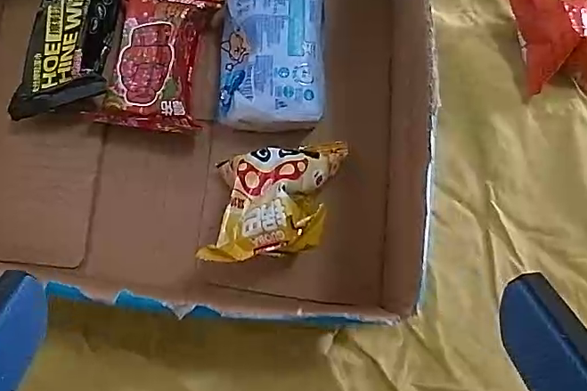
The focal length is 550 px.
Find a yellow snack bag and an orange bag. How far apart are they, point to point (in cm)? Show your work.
Yellow snack bag: pixel (273, 215), depth ≈ 31.0 cm
Orange bag: pixel (554, 27), depth ≈ 34.7 cm
Gap in the image plane ≈ 23.4 cm
Depth gap = 34.7 - 31.0 = 3.7 cm
Distance = sqrt(gap in the image plane^2 + depth gap^2) = sqrt(23.4^2 + 3.7^2) = 23.7 cm
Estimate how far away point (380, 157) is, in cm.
35.9
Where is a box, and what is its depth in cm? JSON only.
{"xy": [104, 212], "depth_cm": 36.4}
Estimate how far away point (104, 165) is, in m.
0.375
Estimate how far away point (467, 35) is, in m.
0.386
